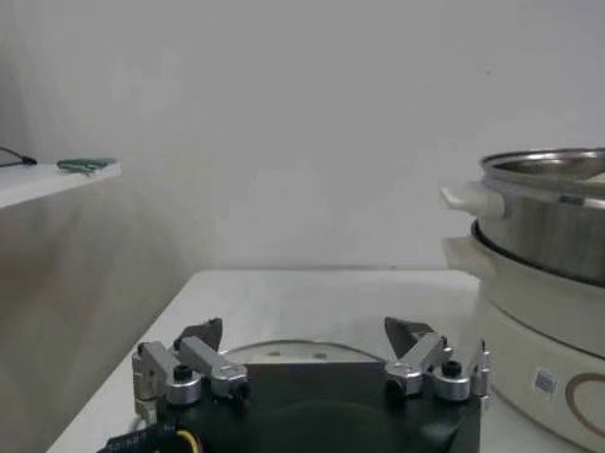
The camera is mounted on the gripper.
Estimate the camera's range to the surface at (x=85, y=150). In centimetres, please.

72.1cm

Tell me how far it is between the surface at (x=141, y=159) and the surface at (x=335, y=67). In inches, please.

14.7in

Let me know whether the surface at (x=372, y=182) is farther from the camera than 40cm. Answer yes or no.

yes

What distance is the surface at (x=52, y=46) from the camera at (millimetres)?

673mm

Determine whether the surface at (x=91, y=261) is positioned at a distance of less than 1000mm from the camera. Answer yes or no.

yes

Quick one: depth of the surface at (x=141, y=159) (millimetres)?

719mm

